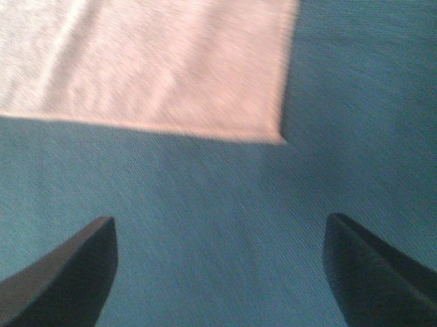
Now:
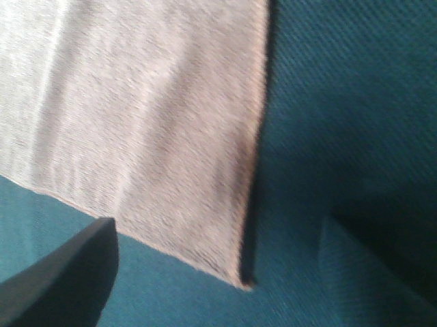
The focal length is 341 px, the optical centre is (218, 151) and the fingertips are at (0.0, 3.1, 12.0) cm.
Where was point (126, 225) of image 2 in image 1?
[167, 119]
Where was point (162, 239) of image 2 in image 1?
[205, 121]
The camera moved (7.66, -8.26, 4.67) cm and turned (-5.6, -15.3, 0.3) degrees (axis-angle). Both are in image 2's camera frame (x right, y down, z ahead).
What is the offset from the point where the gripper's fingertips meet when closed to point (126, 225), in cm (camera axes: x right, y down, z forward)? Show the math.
Match in image 1: (167, 119)
Lens distortion: small
Corrected for the turn = (167, 119) rotated by (5.6, 15.3, -0.3) degrees = (258, 85)
Parallax in y = 85 - 225 = -140 px
Pixels from centre = 85 - 151 = -66 px
Depth = (focal length · move down - pixels from centre · move ahead) / parallax = (341 · (-8.26) - (-66) · 4.67) / (-140) = (-2816.66 - (-308.22)) / (-140) = -2508.44 / (-140) = 17.9 cm
Right of the camera = (x - centre x) · depth / focal length = (126 - 218) · 17.9 / 341 = -4.8 cm
Down from the camera = (y - centre y) · depth / focal length = (225 - 151) · 17.9 / 341 = 3.9 cm
Offset = (right, down, depth) - fingertips = (-4.8, 3.9, 17.9) - (0.0, 3.1, 12.0) = (-4.8, 0.8, 5.9) cm
Would the fingertips close on that exact spot? no
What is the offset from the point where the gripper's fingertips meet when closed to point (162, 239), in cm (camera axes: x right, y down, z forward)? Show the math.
Match in image 1: (205, 121)
Lens distortion: small
Corrected for the turn = (205, 121) rotated by (5.6, 15.3, -0.3) degrees = (298, 85)
Parallax in y = 85 - 239 = -154 px
Pixels from centre = 85 - 151 = -66 px
Depth = (focal length · move down - pixels from centre · move ahead) / parallax = (341 · (-8.26) - (-66) · 4.67) / (-154) = (-2816.66 - (-308.22)) / (-154) = -2508.44 / (-154) = 16.3 cm
Right of the camera = (x - centre x) · depth / focal length = (162 - 218) · 16.3 / 341 = -2.7 cm
Down from the camera = (y - centre y) · depth / focal length = (239 - 151) · 16.3 / 341 = 4.2 cm
Offset = (right, down, depth) - fingertips = (-2.7, 4.2, 16.3) - (0.0, 3.1, 12.0) = (-2.7, 1.1, 4.3) cm
Would the fingertips close on that exact spot? no
